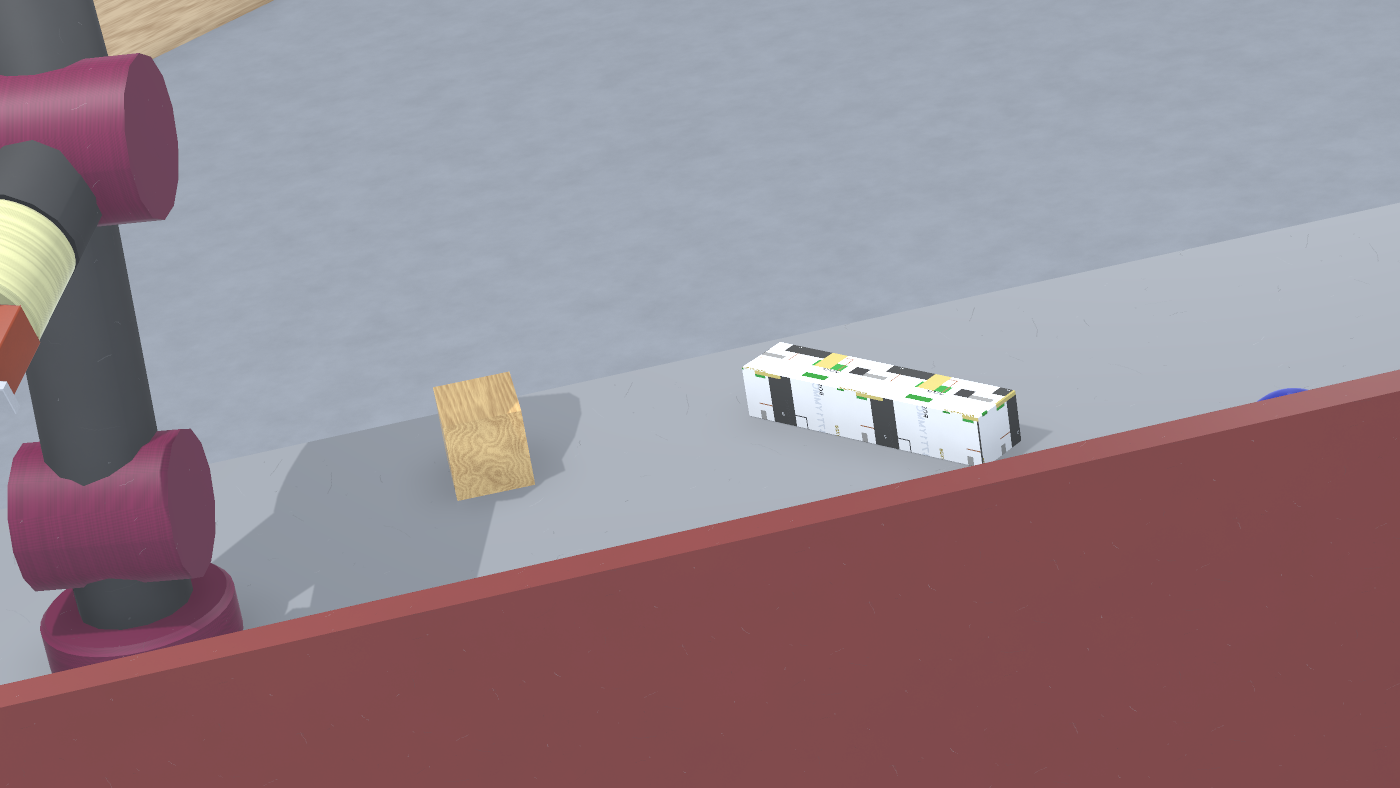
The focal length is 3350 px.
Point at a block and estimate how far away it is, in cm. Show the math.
Pixel: (484, 436)
Edge pixels: (472, 379), (496, 492)
Apparent size = sqrt((496 - 472)**2 + (492 - 379)**2) = 116 px
Real size ~ 8.1 cm
Depth = focal length * real size / apparent size = 3350 * 8.1 / 116 = 233.9 cm
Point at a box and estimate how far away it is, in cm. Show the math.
Pixel: (882, 404)
Edge pixels: (873, 443), (889, 364)
Apparent size = sqrt((889 - 873)**2 + (443 - 364)**2) = 81 px
Real size ~ 5.4 cm
Depth = focal length * real size / apparent size = 3350 * 5.4 / 81 = 223.3 cm
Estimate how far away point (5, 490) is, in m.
4.01
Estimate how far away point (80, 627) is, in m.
2.04
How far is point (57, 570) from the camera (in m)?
2.00
